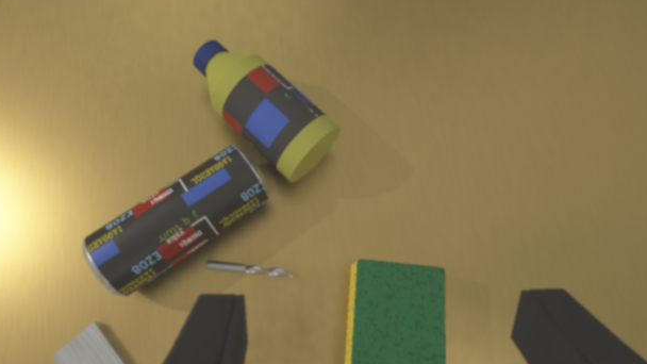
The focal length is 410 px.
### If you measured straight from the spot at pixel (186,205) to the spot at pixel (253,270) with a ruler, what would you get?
78 mm

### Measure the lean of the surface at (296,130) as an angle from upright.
79°

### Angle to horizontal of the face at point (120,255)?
16°

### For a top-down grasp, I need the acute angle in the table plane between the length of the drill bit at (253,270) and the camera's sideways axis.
5°

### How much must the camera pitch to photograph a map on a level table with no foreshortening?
18°

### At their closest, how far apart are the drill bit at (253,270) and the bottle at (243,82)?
70 mm

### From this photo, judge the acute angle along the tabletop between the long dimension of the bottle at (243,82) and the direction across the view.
43°

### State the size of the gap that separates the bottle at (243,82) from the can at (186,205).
9 mm

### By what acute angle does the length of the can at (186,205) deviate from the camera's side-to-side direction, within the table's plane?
37°

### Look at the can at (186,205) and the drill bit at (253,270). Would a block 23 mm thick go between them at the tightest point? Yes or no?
no

